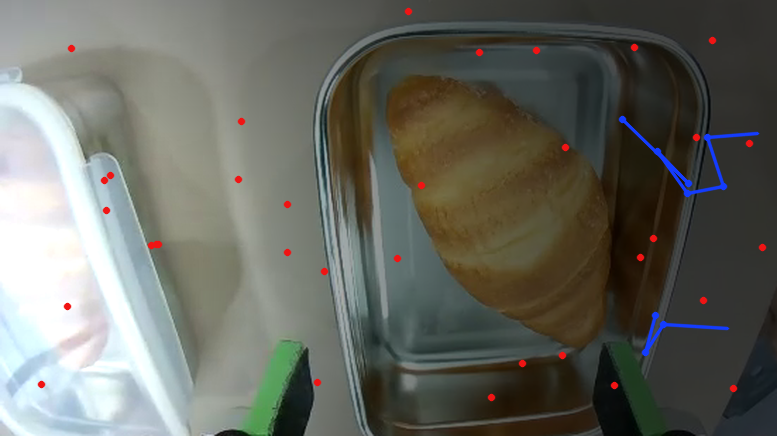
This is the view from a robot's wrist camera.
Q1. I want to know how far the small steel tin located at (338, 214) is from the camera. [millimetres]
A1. 166 mm

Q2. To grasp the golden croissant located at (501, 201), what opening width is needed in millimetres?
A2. 64 mm

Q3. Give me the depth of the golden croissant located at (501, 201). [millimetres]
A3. 173 mm

